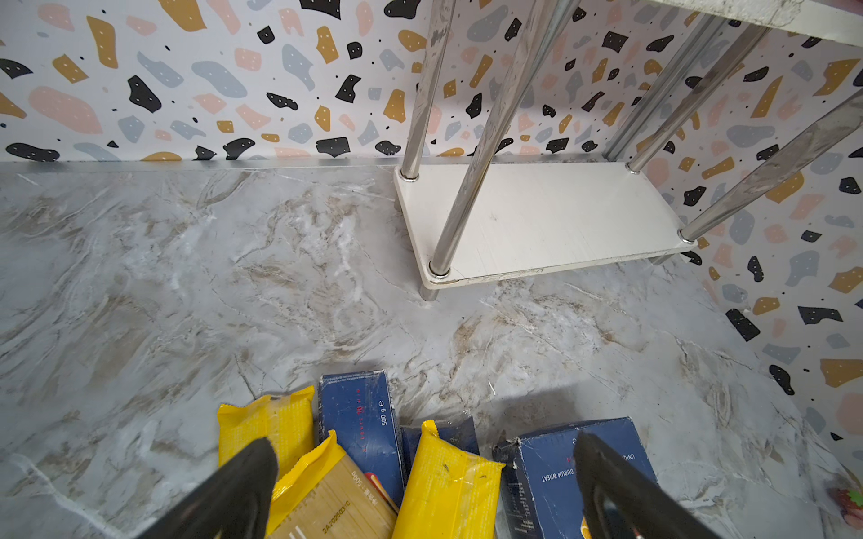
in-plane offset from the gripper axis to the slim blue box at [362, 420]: 65 mm to the left, 167 mm down.
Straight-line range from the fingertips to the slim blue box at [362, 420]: 234 mm.
